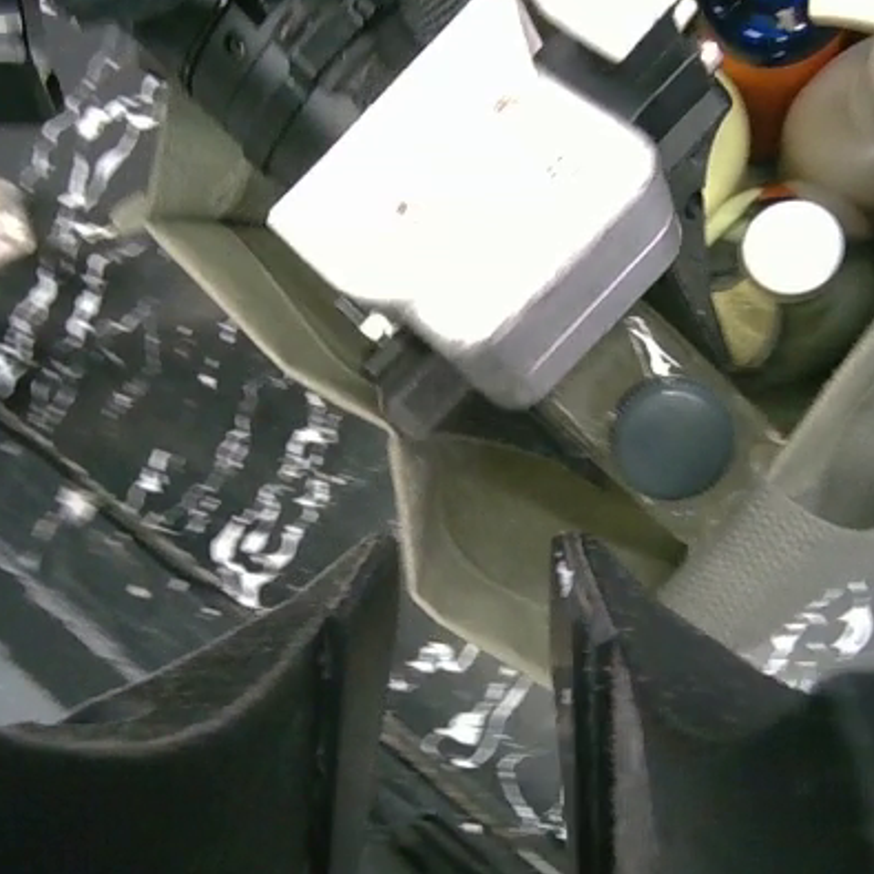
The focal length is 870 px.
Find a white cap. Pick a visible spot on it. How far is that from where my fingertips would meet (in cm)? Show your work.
Where the fingertips would meet: at (474, 546), depth ≈ 14.9 cm
White cap: at (793, 246), depth ≈ 27.9 cm
Ahead = object depth − fingertip depth = 27.9 − 14.9 = 13.0 cm
Right of the fingertips ≈ 9.5 cm
Down from the fingertips ≈ -8.2 cm
Distance = √(ahead² + right² + down²) = √(13.0² + 9.5² + (-8.2)²) = 18.1 cm
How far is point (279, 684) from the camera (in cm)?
9.5
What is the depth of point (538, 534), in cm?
27.4
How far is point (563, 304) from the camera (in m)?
0.12
